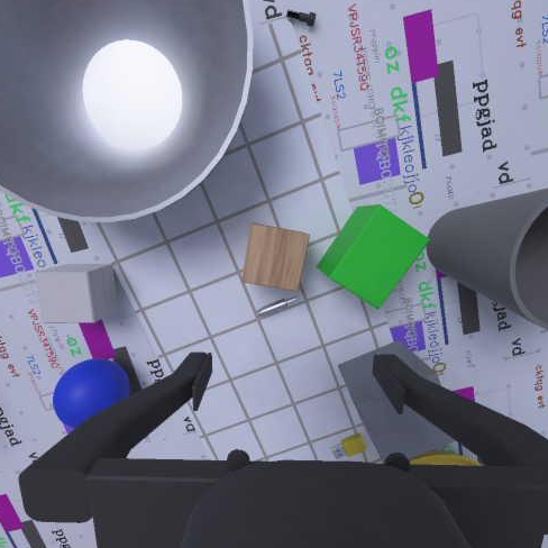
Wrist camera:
Looking through the camera, the plug located at 276,307 is about 25.9 centimeters away.
The point at 374,337 lies at roughly 27.9 centimeters from the camera.
The depth of the cup located at 494,245 is 17.7 centimeters.
The scene depth at the block located at 372,253 is 21.1 centimeters.
The camera is separated from the ball located at 89,390 by 22.3 centimeters.
As for the point at 457,371 and the point at 361,14, the farther away is the point at 457,371.
